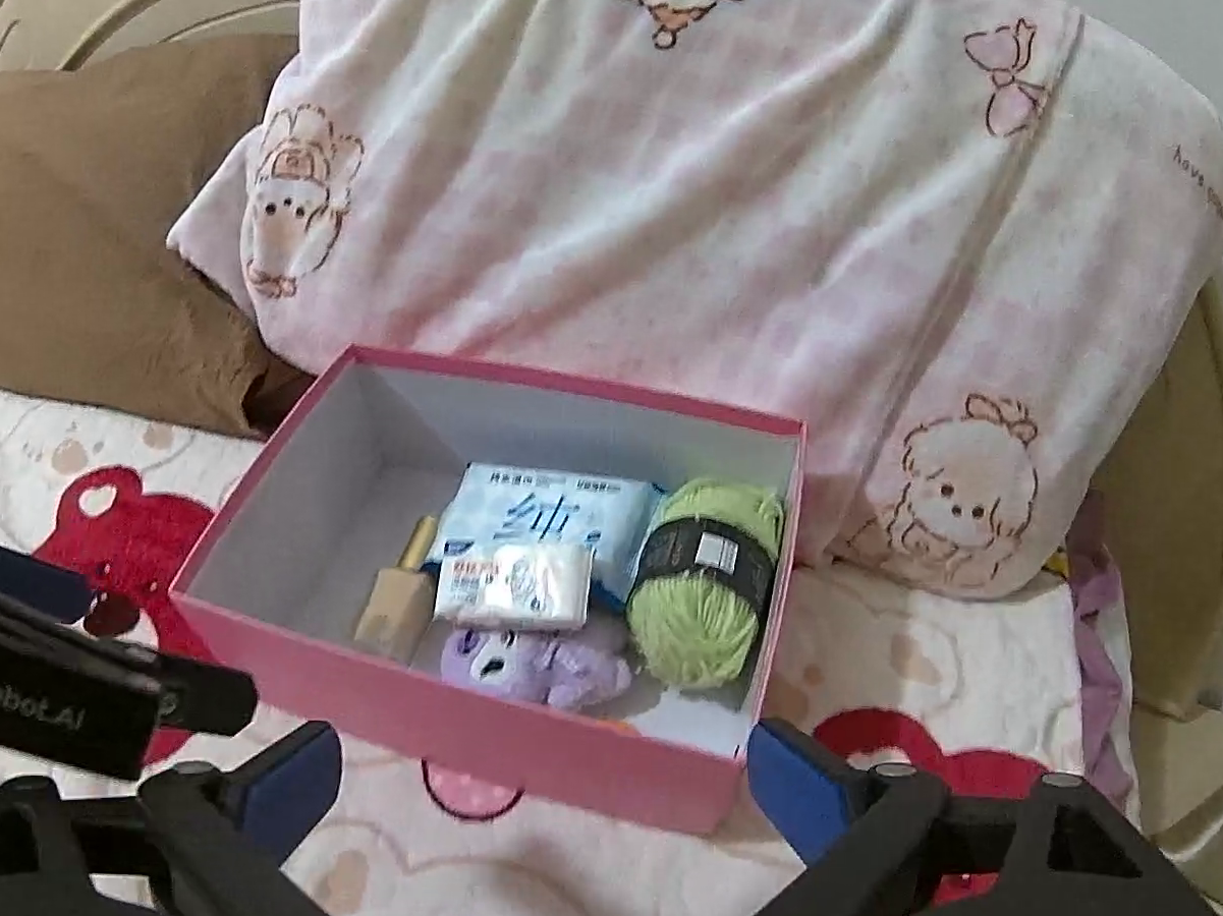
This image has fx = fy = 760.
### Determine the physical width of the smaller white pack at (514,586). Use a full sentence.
A grasp on the smaller white pack at (514,586) requires a jaw opening of about 4.6cm.

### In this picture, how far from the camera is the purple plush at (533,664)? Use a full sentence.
Looking through the camera, the purple plush at (533,664) is about 39.4cm away.

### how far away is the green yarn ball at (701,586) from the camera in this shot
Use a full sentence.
The green yarn ball at (701,586) sits 37.6cm from the camera.

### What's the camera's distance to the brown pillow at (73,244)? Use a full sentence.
Seen from the camera, the brown pillow at (73,244) lies at a depth of 55.0cm.

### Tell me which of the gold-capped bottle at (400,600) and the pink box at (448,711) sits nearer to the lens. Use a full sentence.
In this photo, of the gold-capped bottle at (400,600) and the pink box at (448,711), the one closer to the camera is the pink box.

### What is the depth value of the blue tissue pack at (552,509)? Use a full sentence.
In this image, the depth of the blue tissue pack at (552,509) is roughly 44.1cm.

